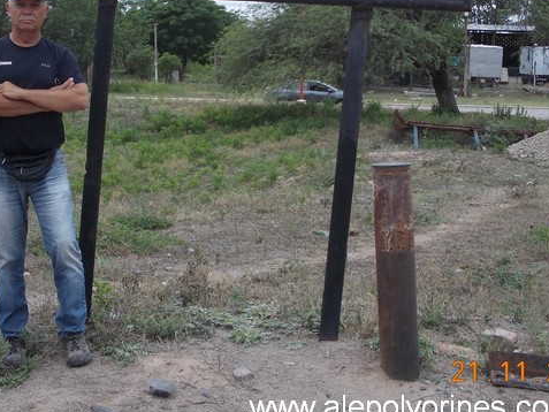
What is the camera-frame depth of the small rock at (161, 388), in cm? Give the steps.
Opposite edges: (148, 389), (175, 389)
True span across the view ≈ 11.6 cm
Span in pixels = 175 - 148 = 27 px
Focal length ≈ 1090 px
Depth = focal length · true span / span in pixels = 1090 · 11.6 / 27 = 468.3 cm
